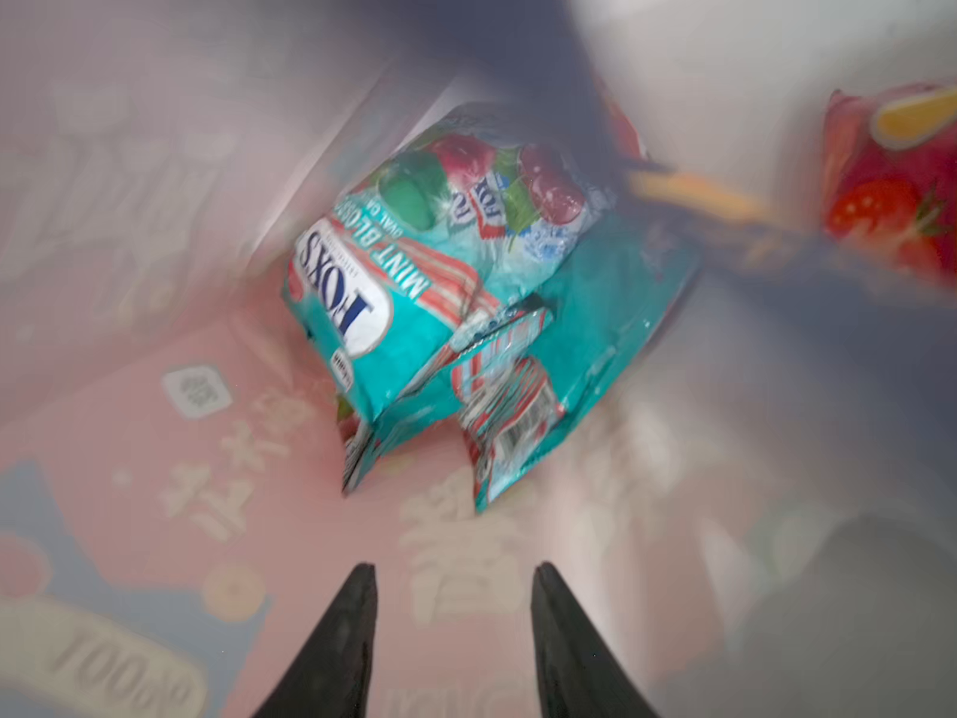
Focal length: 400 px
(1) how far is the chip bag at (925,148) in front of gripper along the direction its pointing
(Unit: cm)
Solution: approx. 8.1cm
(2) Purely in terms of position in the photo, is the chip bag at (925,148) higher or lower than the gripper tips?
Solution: higher
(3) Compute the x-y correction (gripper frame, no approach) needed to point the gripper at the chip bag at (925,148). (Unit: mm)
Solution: right by 154mm / up by 84mm
